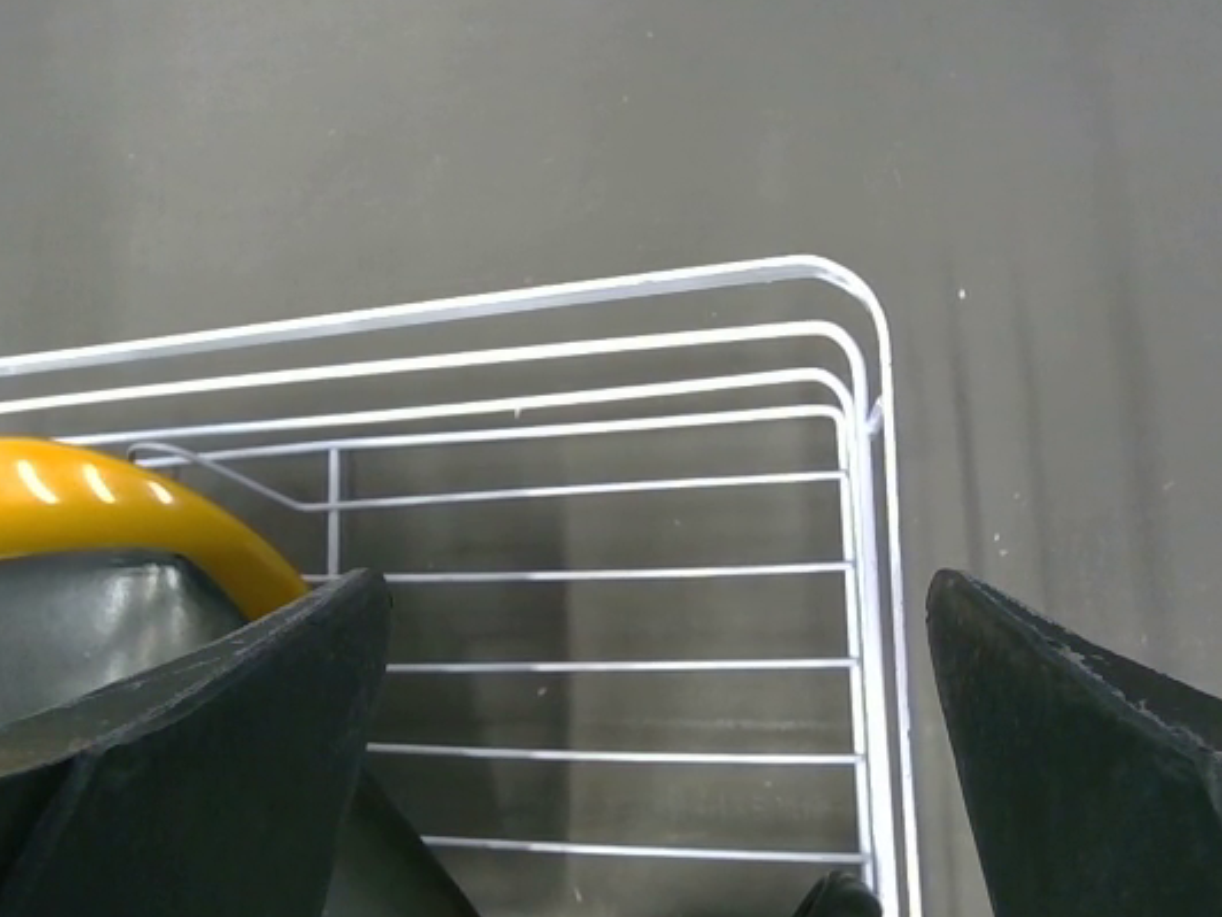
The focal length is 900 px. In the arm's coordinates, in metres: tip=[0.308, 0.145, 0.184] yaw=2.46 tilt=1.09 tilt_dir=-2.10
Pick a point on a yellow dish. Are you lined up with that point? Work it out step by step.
Yellow dish: at (83, 495)
Going straight down, the gripper lands at: (806, 618)
Error right in the picture ≈ -0.192 m
Error up in the picture ≈ 0.034 m
Picture right, in the arm's axes = (cos(yaw), sin(yaw)) = (cos(2.46), sin(2.46)) = (-0.777, 0.630)
Picture up, in the arm's axes = (-sin(yaw), cos(yaw)) = (-0.630, -0.777)
Move = error right × picture right + error up × picture up = -0.192 × (-0.777, 0.630) + 0.034 × (-0.630, -0.777) = (0.128, -0.147) m
New position = tip + move = (0.308, 0.145) + (0.128, -0.147) = (0.436, -0.002) m
Distance to move = √(0.128² + (-0.147)²) = 0.195 m
Lined up (within 0.02 m)? 0.195 ≥ 0.02, so no
